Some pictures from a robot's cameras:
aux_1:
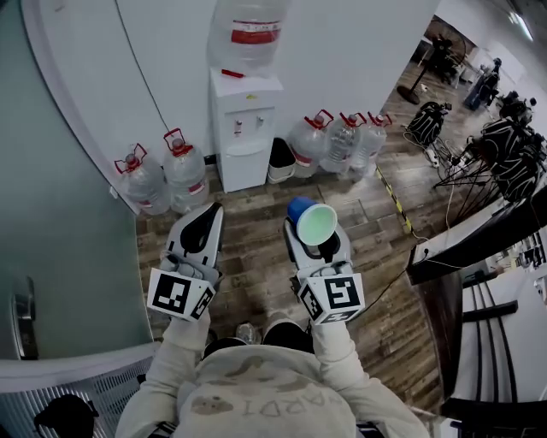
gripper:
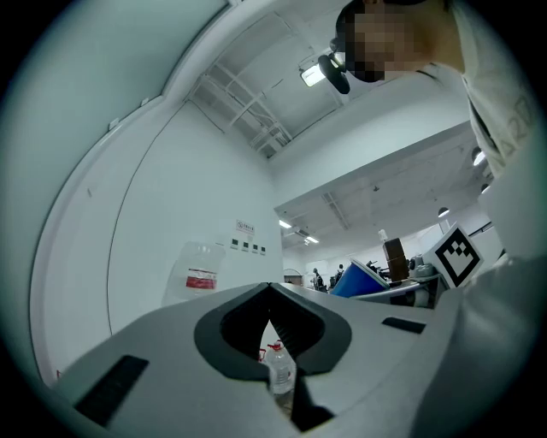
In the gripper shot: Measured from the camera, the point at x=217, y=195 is 1.23 m away.
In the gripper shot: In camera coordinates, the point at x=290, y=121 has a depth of 2.11 m.
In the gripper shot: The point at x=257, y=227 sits 1.57 m from the camera.
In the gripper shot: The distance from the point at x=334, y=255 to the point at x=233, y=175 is 6.14 m.
